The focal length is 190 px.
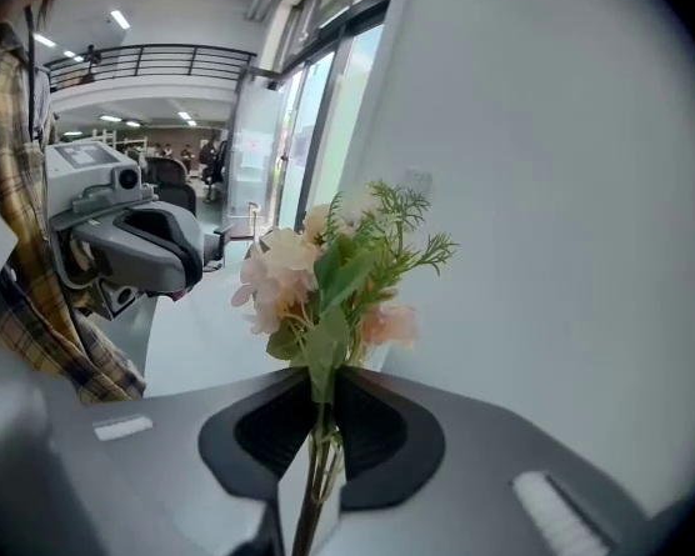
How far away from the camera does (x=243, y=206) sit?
2.674 meters

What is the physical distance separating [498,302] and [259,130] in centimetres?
320.8

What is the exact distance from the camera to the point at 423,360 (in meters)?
0.585

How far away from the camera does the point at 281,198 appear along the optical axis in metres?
2.210

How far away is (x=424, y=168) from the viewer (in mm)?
510

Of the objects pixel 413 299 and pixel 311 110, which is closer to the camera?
pixel 413 299

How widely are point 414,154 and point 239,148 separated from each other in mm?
2759

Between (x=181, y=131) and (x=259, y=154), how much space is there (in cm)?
591.3

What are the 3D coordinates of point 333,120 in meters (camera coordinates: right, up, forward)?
(-0.094, 1.310, 1.297)

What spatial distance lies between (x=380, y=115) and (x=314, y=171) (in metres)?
1.114

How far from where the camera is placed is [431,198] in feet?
1.678

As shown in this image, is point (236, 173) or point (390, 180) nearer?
point (390, 180)

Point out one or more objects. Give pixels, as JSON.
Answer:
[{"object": "flowers", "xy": [326, 286]}]

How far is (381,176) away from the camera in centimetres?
63.6

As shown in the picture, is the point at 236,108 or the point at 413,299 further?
the point at 236,108

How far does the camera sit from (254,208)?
164.7 cm

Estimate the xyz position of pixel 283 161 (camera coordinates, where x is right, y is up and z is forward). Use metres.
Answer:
(-0.751, 1.400, 1.970)

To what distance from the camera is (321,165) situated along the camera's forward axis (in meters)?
1.509
